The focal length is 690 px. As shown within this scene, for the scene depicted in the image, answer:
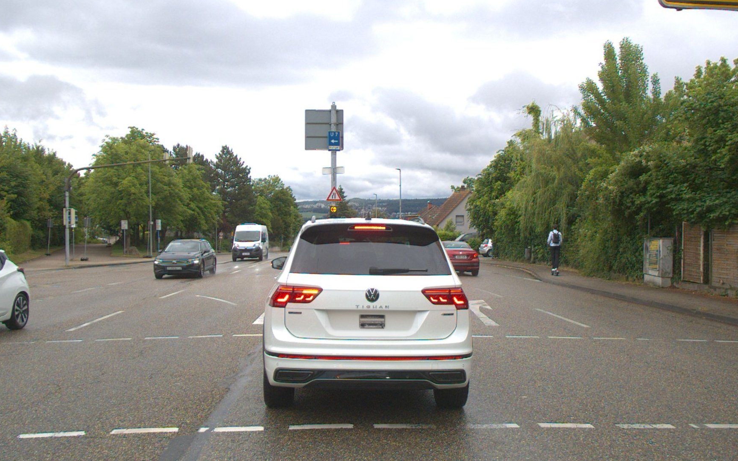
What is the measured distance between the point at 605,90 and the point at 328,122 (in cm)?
1557

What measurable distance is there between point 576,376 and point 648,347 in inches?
112

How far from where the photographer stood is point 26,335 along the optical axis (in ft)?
37.3

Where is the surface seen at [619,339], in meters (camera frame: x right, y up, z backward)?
(3.90, -1.62, -10.75)

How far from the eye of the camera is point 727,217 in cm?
1792

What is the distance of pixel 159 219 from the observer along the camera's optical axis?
67.9 meters

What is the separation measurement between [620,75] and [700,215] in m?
7.52

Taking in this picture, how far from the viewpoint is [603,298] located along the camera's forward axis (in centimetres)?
1862

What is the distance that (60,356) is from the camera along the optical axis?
8.97 meters

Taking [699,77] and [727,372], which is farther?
[699,77]

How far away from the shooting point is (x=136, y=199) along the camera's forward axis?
56.7 meters

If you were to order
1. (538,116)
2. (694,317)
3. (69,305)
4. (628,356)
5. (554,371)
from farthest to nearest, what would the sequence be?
(538,116) → (69,305) → (694,317) → (628,356) → (554,371)

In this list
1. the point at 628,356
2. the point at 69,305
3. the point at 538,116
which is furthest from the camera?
the point at 538,116

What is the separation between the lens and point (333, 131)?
116 ft

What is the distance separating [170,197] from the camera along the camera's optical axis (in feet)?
212

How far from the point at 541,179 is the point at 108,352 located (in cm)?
2722

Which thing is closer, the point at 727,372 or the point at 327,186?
the point at 727,372

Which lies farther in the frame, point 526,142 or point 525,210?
point 526,142

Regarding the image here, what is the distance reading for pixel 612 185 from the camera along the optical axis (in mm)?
21170

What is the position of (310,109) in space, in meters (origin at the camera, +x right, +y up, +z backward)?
(-3.02, 5.97, -35.60)

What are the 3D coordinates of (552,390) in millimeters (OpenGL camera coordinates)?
(1834, -1525, -6872)

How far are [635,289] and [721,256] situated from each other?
2.44 m

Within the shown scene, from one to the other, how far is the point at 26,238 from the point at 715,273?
45295 mm
